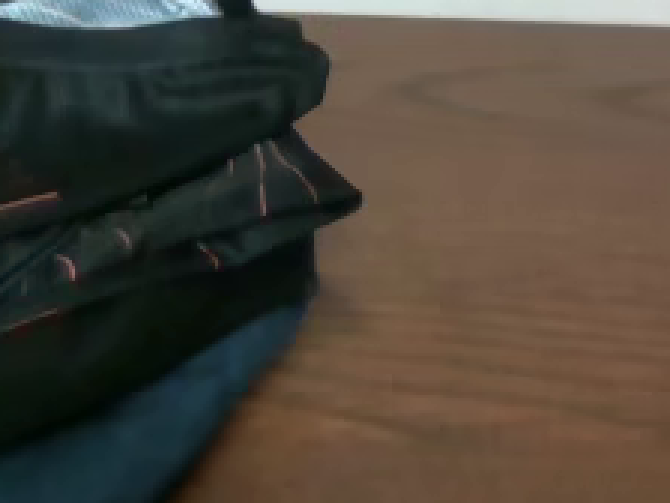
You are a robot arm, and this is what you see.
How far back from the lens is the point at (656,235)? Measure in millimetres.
approximately 425 mm

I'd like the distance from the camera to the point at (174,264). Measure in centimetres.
approximately 26.2 cm

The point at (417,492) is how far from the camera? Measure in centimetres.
approximately 31.0 cm

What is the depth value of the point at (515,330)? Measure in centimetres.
approximately 37.1 cm

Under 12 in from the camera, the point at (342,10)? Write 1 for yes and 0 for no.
0

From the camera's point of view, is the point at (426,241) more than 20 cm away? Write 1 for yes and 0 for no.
1

